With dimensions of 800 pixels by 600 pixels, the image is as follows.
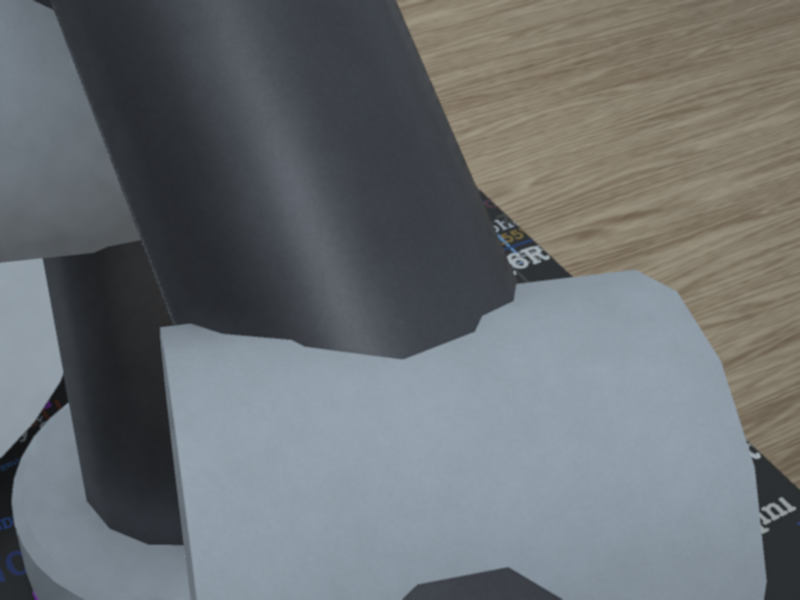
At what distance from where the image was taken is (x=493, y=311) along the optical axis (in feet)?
0.810

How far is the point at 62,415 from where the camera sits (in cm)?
48.1

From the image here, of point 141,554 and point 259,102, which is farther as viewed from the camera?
point 141,554

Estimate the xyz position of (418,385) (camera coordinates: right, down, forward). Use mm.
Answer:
(3, 15, 228)

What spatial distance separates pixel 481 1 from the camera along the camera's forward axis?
274.3cm

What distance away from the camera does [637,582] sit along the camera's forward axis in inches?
8.82

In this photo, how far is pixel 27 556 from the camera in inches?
17.32

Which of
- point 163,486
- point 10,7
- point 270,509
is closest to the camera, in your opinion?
point 270,509

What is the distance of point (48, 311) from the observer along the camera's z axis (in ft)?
1.807

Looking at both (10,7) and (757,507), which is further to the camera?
(10,7)

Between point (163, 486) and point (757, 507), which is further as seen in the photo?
point (163, 486)

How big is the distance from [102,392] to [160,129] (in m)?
0.164

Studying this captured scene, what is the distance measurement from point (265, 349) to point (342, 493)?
0.111 ft

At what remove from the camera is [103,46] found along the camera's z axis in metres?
0.257

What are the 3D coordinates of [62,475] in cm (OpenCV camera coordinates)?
(-12.2, 6.4, 45.9)

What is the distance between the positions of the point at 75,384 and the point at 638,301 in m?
0.218

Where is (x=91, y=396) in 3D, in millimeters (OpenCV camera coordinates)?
(-97, 30, 398)

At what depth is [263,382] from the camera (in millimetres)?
228

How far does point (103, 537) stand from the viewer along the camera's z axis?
17.23 inches

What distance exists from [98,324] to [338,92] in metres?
0.157

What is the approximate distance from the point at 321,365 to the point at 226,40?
0.067 metres

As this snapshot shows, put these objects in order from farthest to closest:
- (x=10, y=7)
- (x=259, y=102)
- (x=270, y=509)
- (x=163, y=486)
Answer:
(x=163, y=486)
(x=10, y=7)
(x=259, y=102)
(x=270, y=509)

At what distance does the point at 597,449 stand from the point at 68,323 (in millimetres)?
210
